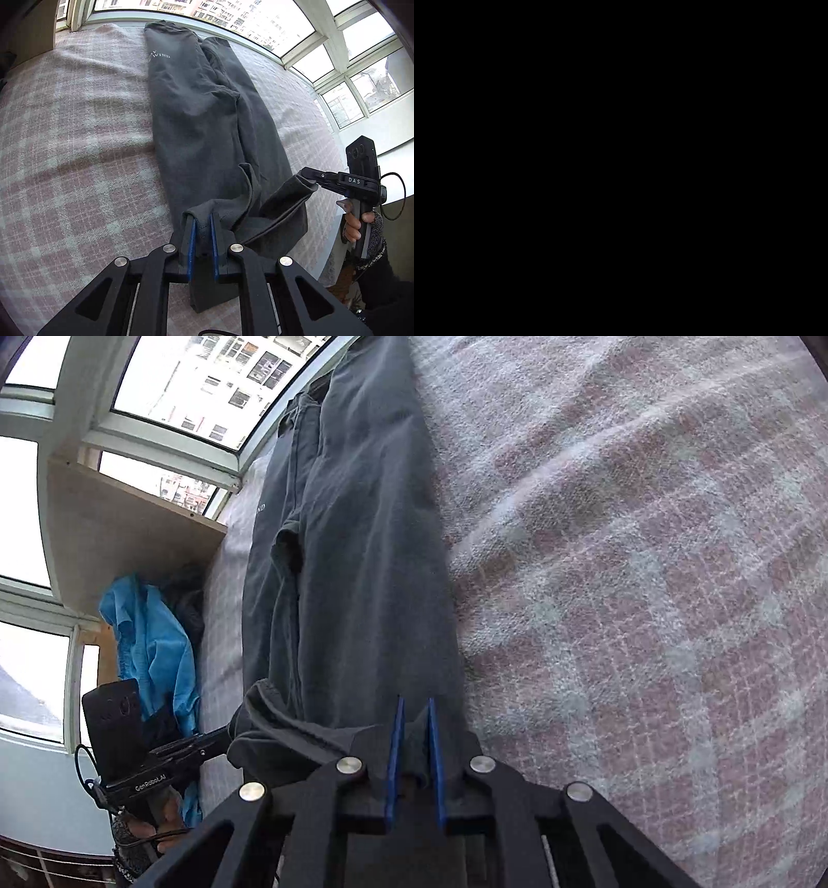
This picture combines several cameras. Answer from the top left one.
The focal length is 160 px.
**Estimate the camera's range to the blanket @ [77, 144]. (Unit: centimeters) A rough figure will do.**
The depth is 11 cm.

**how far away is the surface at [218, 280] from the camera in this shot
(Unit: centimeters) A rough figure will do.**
6 cm.

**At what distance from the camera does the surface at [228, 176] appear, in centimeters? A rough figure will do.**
17 cm from the camera.

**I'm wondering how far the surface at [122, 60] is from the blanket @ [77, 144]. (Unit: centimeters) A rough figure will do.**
14 cm

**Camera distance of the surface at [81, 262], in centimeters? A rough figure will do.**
Estimated at 8 cm.

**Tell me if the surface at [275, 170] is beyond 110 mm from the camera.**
Yes

